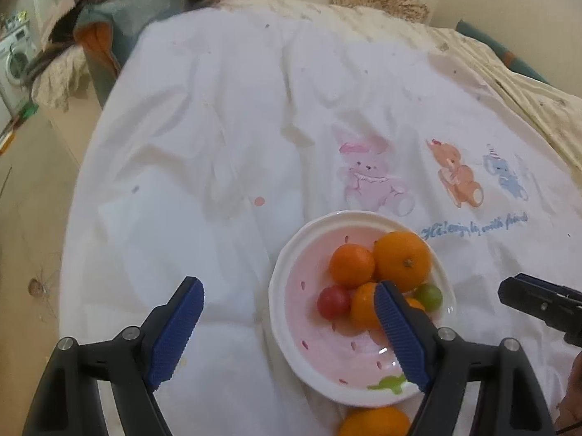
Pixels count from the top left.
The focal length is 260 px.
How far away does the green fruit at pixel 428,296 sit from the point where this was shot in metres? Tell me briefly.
It's roughly 0.220 meters from the lens.
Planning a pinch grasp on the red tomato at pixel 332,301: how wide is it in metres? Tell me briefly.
Approximately 0.030 meters.
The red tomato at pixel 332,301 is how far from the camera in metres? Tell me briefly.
About 0.212 meters.
